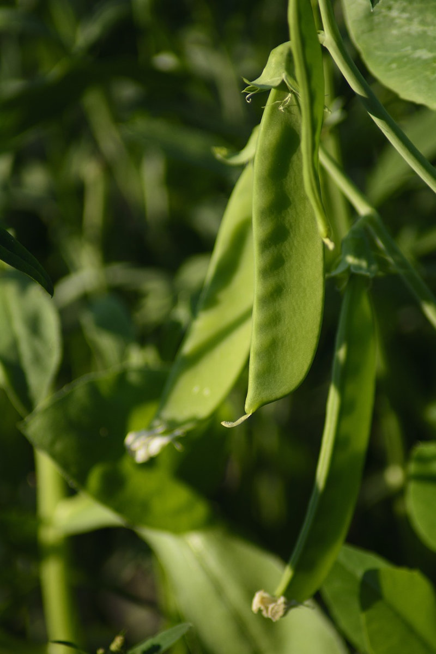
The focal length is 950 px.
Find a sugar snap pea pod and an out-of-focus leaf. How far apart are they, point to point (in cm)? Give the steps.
Sugar snap pea pod: pixel (334, 452), depth ~ 21.4 cm
Out-of-focus leaf: pixel (104, 454), depth ~ 24.4 cm
Offset across the image ~ 5.5 cm
Depth offset = 24.4 - 21.4 = 3.0 cm
Total distance = sqrt(offset across the image**2 + depth offset**2) = sqrt(5.5**2 + 3.0**2) = 6.3 cm
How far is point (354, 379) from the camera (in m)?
0.22
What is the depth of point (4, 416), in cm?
35.5
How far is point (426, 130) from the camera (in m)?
0.32
